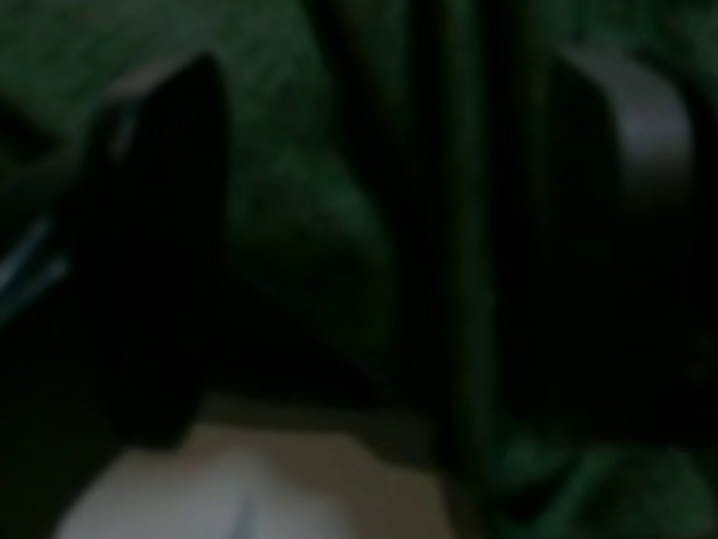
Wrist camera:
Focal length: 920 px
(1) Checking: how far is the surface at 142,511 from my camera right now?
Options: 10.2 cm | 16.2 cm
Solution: 16.2 cm
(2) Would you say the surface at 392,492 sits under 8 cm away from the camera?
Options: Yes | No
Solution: No
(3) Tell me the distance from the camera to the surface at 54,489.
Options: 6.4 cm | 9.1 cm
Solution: 9.1 cm
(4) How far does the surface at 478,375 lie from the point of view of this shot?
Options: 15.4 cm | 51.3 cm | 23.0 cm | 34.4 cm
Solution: 15.4 cm
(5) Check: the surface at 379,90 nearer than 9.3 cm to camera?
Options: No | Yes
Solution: No
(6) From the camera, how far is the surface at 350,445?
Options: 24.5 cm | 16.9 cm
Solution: 16.9 cm
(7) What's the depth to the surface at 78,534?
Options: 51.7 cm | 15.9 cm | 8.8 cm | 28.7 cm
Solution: 15.9 cm
